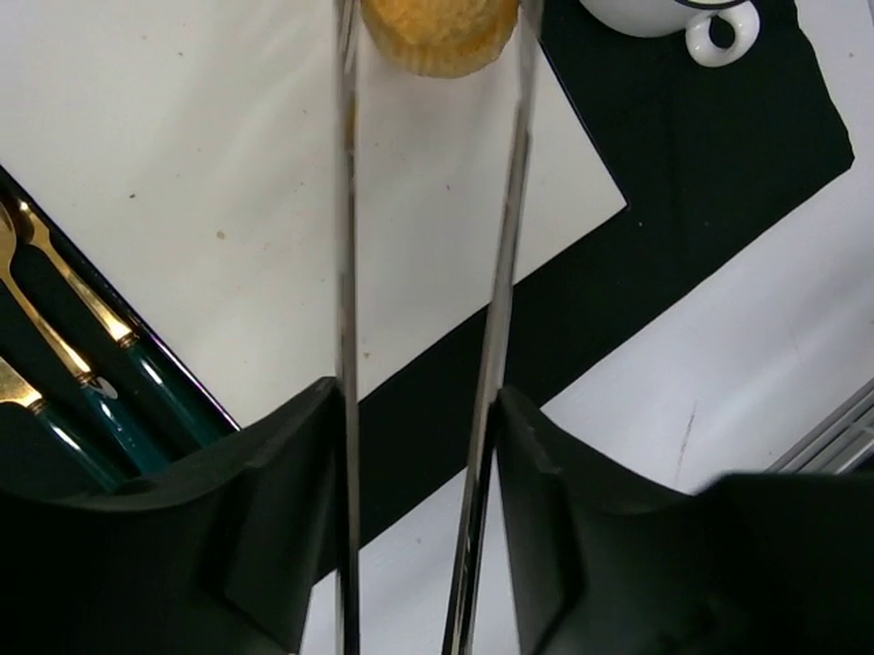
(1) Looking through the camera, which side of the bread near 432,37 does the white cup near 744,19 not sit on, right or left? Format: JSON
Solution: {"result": "left"}
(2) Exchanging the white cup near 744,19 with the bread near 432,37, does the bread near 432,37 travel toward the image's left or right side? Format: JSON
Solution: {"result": "right"}
